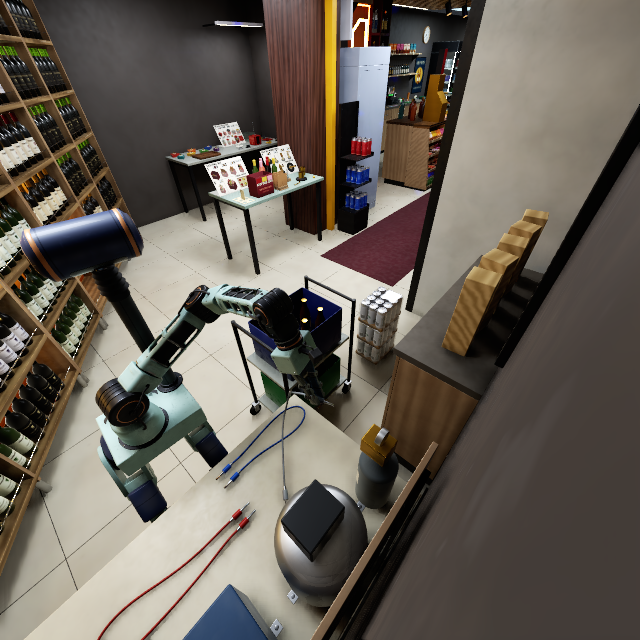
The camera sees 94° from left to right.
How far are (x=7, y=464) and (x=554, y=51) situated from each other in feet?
10.493

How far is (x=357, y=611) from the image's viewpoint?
3.931 ft

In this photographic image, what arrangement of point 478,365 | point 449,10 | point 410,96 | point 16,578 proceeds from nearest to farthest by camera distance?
point 478,365
point 16,578
point 449,10
point 410,96

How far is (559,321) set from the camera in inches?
5.73

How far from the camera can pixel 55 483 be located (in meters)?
1.668

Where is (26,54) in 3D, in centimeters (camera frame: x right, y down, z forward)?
(-230.6, -208.6, 232.9)

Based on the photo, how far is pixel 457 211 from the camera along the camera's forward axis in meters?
1.986

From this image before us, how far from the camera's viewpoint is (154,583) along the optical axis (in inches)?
29.93

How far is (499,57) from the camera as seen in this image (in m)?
1.479

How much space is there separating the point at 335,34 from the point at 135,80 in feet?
8.105

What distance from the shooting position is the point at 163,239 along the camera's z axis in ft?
12.902

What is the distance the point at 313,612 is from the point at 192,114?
5.249 metres

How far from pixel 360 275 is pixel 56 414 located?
2673 millimetres

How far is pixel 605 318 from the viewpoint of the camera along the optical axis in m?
0.068

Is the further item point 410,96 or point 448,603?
point 410,96

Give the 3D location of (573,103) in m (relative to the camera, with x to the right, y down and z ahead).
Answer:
(1.191, -1.017, 1.393)

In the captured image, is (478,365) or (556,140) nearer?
(478,365)

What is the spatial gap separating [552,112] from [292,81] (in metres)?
2.499

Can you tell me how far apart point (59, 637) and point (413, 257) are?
352.7 cm

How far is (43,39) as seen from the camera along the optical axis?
2710mm

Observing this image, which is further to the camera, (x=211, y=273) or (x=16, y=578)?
(x=211, y=273)

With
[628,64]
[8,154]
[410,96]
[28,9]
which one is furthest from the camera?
[410,96]

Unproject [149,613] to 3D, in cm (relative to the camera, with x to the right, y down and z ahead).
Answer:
(-41.4, 71.2, 71.9)
